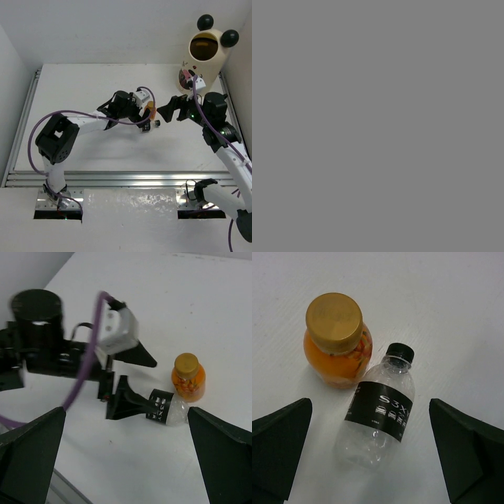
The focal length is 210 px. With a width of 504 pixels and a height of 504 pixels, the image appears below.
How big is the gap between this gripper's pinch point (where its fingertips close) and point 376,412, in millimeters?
35

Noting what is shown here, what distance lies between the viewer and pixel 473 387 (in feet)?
0.864

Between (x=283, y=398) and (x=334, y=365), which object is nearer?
(x=334, y=365)

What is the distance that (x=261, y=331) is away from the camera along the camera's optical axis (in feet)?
0.799

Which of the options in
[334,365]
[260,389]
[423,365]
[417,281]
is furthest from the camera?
[417,281]

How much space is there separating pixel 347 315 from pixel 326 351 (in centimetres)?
3.1

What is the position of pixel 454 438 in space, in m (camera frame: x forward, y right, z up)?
(0.101, 0.038, -0.030)

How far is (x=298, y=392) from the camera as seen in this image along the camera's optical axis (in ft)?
0.767

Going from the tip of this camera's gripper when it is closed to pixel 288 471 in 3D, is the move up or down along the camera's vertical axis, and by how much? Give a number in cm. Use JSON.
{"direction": "down", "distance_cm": 3.4}

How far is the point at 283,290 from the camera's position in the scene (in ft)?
0.848

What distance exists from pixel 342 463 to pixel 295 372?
0.380ft

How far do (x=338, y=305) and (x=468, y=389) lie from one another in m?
0.200

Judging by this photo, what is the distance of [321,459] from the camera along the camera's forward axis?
0.726ft

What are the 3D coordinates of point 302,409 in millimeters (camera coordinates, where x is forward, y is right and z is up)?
(133, -49, -20)

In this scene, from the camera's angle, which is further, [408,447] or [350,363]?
[408,447]

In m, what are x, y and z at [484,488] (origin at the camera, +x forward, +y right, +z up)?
(0.073, 0.039, -0.040)

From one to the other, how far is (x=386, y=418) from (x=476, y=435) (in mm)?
107

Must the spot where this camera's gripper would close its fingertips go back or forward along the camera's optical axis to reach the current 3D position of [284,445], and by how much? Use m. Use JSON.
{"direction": "back", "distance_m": 0.041}

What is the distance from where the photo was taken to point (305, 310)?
0.256 meters

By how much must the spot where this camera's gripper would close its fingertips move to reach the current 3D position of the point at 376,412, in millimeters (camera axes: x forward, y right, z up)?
(32, 5, -12)

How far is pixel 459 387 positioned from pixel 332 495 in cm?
19.5

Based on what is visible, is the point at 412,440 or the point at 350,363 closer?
the point at 350,363

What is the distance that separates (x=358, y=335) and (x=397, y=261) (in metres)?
0.201

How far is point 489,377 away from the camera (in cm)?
26.9

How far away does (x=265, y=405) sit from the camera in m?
0.226

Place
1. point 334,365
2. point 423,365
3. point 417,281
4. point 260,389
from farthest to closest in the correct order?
point 417,281 > point 423,365 > point 260,389 > point 334,365

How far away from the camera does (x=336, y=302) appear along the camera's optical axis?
137mm
